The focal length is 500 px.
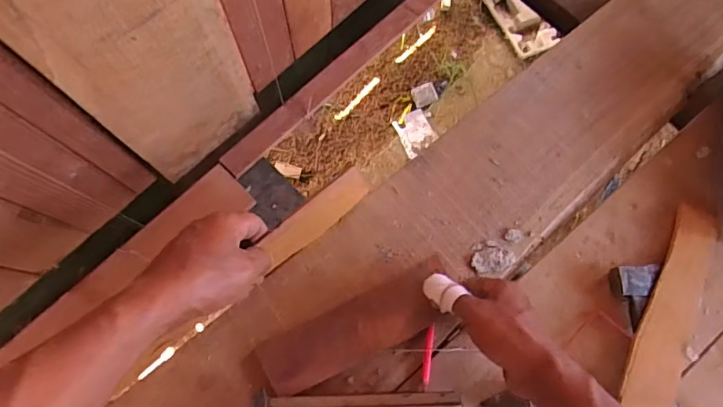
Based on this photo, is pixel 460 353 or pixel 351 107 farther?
pixel 351 107

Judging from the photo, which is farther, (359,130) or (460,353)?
(359,130)

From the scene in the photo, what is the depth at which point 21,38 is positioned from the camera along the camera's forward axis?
31.4 centimetres

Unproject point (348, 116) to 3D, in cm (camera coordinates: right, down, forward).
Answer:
(-4.1, -27.4, 156.6)

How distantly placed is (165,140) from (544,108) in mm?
451

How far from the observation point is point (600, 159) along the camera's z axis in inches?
23.85

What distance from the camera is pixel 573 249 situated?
0.579 m

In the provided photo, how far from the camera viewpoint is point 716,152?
0.594m

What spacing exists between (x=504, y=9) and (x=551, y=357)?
146.1cm

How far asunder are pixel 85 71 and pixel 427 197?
37.3 centimetres

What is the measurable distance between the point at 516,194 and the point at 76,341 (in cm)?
47.5

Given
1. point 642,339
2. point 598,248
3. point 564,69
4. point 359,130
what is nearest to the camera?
point 642,339

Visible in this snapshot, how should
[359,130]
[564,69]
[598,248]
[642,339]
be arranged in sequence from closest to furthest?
1. [642,339]
2. [598,248]
3. [564,69]
4. [359,130]

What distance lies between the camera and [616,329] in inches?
21.49

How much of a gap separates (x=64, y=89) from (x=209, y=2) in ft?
0.434

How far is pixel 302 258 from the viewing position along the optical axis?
22.51 inches

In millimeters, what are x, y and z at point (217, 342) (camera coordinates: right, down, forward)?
(-157, 151, 539)

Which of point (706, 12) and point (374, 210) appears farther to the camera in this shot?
point (706, 12)

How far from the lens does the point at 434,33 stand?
1.660 m

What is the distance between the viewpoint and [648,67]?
64.7 cm

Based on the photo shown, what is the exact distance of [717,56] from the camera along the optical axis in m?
0.649

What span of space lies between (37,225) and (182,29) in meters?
0.249

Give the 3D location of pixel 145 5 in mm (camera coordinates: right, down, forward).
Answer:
(-157, -145, 362)
